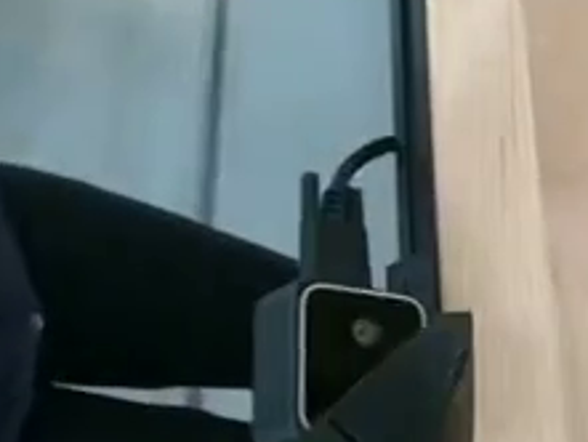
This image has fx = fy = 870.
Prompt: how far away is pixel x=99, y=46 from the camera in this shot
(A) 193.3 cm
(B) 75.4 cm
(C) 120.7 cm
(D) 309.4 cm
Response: (D)

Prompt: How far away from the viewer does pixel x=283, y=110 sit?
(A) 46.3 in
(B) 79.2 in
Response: (B)

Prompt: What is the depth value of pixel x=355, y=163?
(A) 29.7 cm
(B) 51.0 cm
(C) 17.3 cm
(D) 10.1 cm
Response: (A)

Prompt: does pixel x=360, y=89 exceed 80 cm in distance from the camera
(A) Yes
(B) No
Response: (A)

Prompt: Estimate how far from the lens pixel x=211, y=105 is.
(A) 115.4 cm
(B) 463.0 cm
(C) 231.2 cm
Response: (C)

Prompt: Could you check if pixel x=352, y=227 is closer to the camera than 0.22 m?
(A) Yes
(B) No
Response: (B)

